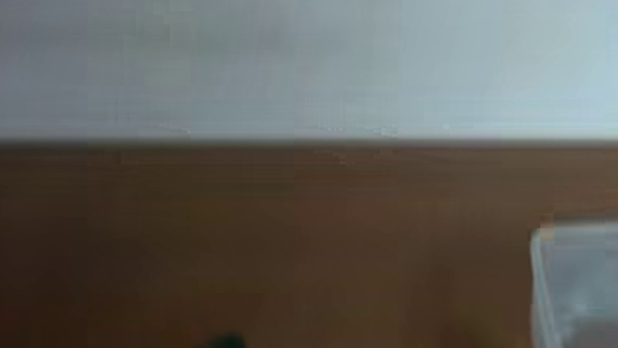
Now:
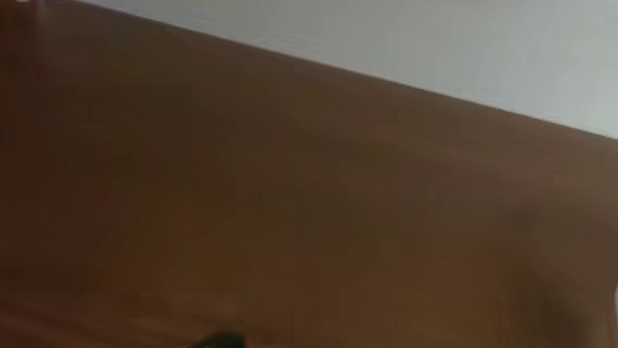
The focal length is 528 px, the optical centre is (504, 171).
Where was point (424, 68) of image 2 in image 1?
[327, 119]
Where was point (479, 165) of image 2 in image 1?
[396, 215]
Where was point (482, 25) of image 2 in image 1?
[369, 69]
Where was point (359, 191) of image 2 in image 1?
[289, 282]
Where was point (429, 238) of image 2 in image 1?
[360, 314]
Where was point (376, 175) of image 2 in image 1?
[301, 259]
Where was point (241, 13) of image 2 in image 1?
[132, 111]
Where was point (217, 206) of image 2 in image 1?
[162, 343]
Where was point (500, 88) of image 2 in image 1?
[404, 119]
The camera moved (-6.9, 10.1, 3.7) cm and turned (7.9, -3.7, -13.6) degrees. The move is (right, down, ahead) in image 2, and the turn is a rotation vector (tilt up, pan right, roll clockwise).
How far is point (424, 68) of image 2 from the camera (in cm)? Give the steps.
Match in image 1: (327, 119)
Lens distortion: small
With the camera's turn undone = (327, 119) rotated by (-7.9, 3.7, 13.6) degrees = (373, 157)
Parallax in y = 157 - 68 = 89 px
Pixels from centre = 157 - 171 = -14 px
Depth = (focal length * move down - pixels from centre * move ahead) / parallax = (528 * 10.1 - (-14) * 3.7) / 89 = (5332.8 - (-51.8)) / 89 = 5384.6 / 89 = 60.5 cm
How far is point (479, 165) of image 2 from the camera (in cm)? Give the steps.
Match in image 1: (396, 215)
Lens distortion: small
With the camera's turn undone = (396, 215) rotated by (-7.9, 3.7, 13.6) degrees = (413, 265)
Parallax in y = 265 - 165 = 100 px
Pixels from centre = 265 - 171 = 94 px
Depth = (focal length * move down - pixels from centre * move ahead) / parallax = (528 * 10.1 - 94 * 3.7) / 100 = (5332.8 - 347.8) / 100 = 4985 / 100 = 49.9 cm
